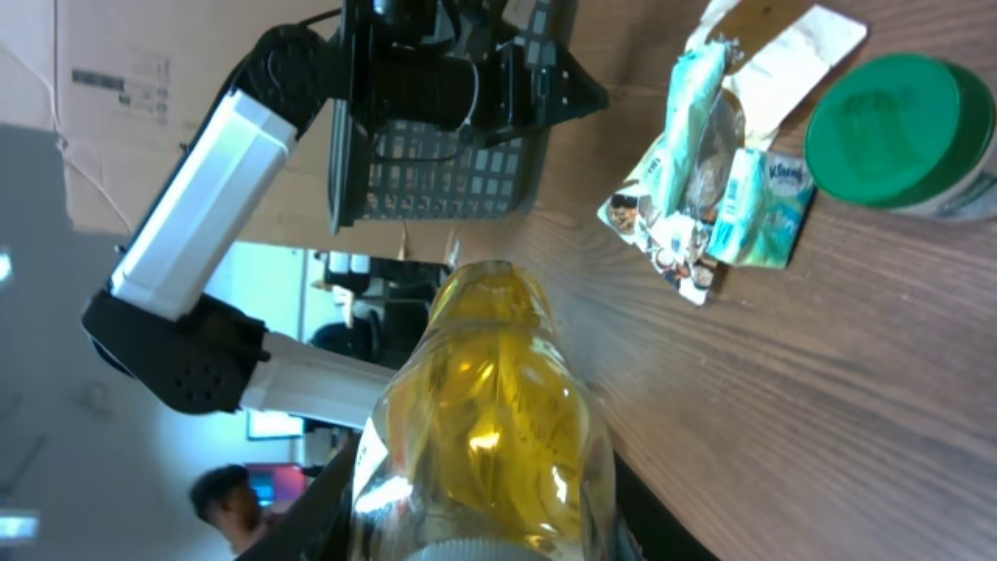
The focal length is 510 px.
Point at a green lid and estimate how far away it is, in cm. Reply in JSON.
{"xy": [901, 123], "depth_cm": 21.8}
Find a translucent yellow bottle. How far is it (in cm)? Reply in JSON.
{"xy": [483, 476], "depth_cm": 7.3}
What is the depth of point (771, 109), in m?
0.349
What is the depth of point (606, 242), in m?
0.587
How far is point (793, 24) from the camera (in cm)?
34.0
